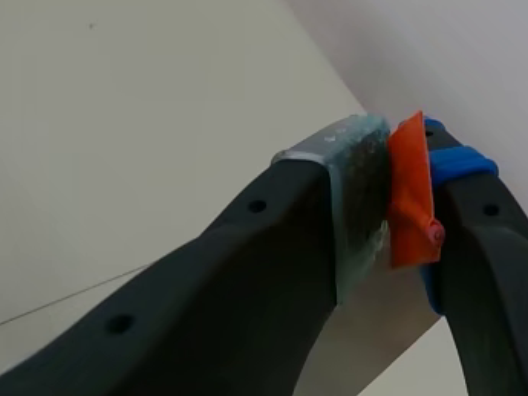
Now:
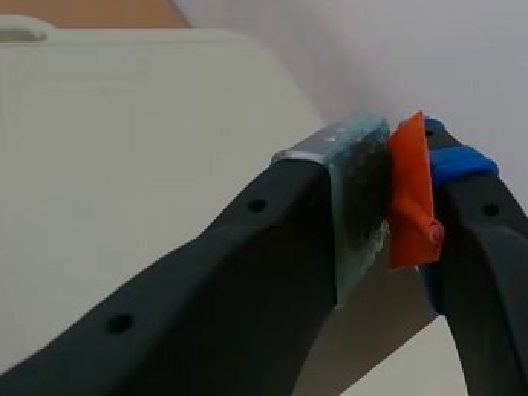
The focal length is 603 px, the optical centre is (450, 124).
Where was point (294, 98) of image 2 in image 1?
[293, 36]
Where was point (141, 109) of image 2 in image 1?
[132, 43]
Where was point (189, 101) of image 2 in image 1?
[182, 37]
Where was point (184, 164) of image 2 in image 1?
[178, 100]
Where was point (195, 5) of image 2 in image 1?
out of view
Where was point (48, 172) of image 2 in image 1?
[35, 105]
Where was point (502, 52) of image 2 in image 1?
out of view
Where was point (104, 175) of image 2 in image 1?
[95, 109]
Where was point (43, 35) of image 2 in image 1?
out of view
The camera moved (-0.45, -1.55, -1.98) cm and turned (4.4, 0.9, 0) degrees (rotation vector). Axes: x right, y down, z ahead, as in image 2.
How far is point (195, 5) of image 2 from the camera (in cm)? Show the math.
In image 1: out of view, so can't triangulate
Depth ≈ 90.3 cm
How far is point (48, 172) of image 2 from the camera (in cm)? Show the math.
In image 1: (35, 105)
Lens distortion: too large to triangulate
Depth ≈ 40.8 cm
